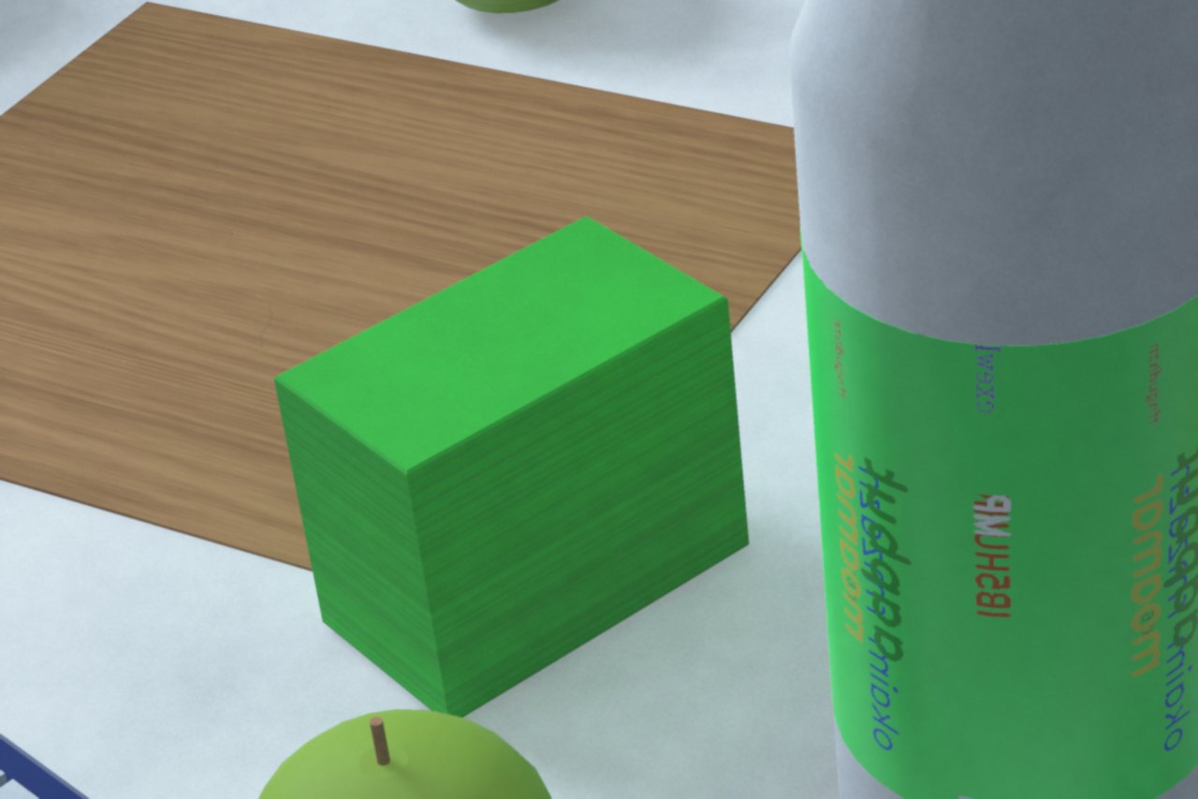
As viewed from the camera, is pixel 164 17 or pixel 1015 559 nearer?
pixel 1015 559

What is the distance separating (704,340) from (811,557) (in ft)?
0.220

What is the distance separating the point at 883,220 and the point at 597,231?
195 millimetres

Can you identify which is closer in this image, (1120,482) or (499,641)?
(1120,482)

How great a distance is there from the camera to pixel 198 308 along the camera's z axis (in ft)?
2.570

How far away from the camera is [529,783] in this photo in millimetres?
554

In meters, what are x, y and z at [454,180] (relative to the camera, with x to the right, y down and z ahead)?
(-0.041, -0.062, 0.824)

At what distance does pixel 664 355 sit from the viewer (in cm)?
63.2

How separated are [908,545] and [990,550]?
0.62 inches

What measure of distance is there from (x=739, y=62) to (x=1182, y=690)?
14.55 inches

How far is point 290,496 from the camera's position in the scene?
71.2 centimetres

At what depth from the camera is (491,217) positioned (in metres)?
0.806

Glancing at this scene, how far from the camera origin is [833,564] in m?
0.539

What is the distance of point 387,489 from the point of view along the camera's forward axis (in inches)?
23.93

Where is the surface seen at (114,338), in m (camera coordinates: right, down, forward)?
(-0.129, -0.016, 0.776)

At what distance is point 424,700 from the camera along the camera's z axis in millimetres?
643

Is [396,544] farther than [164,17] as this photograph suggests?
No
